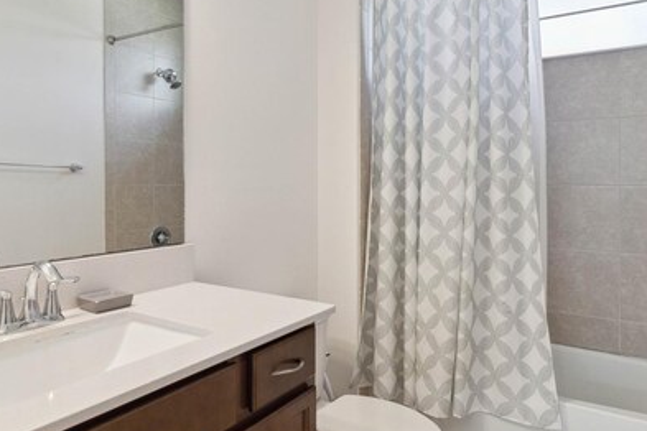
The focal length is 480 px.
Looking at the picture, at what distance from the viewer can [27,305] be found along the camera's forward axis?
3.46 ft

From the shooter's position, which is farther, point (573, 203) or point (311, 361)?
point (573, 203)

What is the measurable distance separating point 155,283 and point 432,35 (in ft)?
4.66

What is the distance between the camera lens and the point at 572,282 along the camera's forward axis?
240 centimetres

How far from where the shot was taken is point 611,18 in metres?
2.31

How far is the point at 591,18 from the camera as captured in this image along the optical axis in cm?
235

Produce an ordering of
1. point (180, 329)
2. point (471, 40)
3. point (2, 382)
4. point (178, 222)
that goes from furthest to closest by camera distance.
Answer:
point (471, 40) > point (178, 222) > point (180, 329) > point (2, 382)

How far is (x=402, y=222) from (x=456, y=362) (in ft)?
1.93

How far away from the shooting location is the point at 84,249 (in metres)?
1.24

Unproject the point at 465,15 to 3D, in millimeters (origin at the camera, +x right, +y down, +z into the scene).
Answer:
(555, -790, 1874)

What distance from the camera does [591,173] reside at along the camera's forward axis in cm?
232

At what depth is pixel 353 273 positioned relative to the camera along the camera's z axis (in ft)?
6.96

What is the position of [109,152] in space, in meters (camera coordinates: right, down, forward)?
(-0.60, -0.18, 1.32)

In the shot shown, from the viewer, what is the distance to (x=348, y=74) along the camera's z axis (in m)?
2.08

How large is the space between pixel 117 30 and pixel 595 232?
2.21 metres

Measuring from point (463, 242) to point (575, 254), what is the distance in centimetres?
88

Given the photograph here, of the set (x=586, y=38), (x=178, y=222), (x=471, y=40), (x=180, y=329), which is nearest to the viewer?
(x=180, y=329)

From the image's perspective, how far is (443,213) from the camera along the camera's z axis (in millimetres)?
1890

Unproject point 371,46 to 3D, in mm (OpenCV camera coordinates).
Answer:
(210, -754, 2110)

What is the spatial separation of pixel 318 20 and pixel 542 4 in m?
1.23

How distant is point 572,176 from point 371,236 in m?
1.07

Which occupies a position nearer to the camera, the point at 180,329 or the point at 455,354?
the point at 180,329

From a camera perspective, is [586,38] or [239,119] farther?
[586,38]
